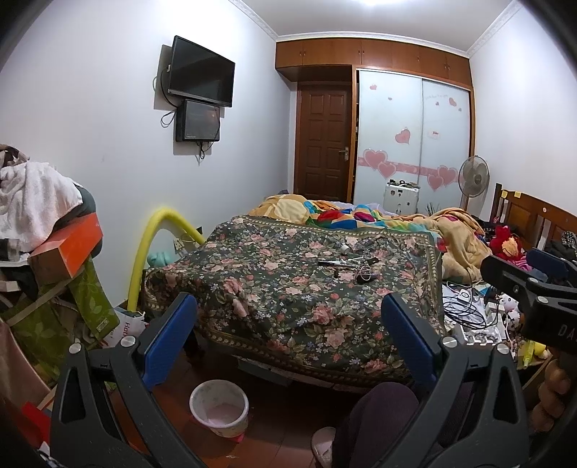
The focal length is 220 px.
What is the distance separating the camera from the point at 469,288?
72.2 centimetres

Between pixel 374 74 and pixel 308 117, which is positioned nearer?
pixel 374 74

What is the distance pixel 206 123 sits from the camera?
138.2 centimetres

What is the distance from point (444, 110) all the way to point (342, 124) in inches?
58.34

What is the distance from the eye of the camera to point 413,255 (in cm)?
80.9

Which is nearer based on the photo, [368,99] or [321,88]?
[368,99]

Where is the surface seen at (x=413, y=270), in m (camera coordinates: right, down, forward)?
(0.476, 0.149, 0.746)

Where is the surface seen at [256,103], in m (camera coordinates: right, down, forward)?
(-0.357, -1.412, 2.110)

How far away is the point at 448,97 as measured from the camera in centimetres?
175.3

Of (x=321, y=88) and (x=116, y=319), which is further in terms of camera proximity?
(x=321, y=88)

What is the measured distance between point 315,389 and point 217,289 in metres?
0.591

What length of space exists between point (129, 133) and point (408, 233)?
4.987ft

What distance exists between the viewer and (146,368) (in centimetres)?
6.2

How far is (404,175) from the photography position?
226.0 centimetres

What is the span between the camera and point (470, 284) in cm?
75.2

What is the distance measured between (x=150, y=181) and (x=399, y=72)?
8.985ft

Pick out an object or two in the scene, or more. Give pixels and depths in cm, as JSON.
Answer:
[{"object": "fan", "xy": [473, 178], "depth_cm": 151.8}, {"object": "dark floral cloth", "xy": [289, 299], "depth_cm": 60.3}, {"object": "small pale waste bin", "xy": [219, 407], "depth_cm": 58.6}]

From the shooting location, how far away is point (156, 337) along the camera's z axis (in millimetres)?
76
